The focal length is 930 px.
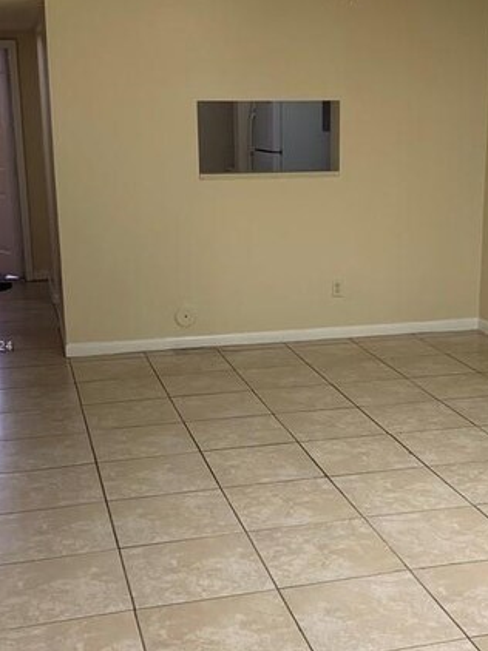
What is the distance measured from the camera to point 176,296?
5.59 metres

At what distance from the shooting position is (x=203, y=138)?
7.65 meters

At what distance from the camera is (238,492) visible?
3475 mm

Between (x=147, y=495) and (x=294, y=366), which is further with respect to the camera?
(x=294, y=366)

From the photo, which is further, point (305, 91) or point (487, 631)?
point (305, 91)

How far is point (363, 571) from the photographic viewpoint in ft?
9.33

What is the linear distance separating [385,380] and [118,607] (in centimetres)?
258

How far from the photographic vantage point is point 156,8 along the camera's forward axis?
5197 millimetres

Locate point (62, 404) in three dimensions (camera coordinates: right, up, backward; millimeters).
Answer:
(-883, -391, -4597)

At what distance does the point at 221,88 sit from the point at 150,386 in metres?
1.79

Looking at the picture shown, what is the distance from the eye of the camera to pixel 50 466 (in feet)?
12.4

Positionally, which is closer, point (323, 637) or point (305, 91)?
point (323, 637)

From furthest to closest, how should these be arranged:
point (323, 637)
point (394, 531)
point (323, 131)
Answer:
point (323, 131) > point (394, 531) > point (323, 637)

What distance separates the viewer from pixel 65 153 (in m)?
5.25

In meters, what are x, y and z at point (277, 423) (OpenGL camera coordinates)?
(0.16, -0.45, -4.27)

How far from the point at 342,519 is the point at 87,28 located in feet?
10.5

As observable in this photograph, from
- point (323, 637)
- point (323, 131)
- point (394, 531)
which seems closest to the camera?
point (323, 637)

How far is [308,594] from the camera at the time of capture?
2.72 metres

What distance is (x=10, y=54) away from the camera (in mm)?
7443

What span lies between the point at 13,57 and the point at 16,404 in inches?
150

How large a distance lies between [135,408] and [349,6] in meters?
2.71

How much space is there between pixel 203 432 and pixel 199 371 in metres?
1.04

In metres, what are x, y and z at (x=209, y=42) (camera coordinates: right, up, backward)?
(-0.19, 1.60, -5.31)
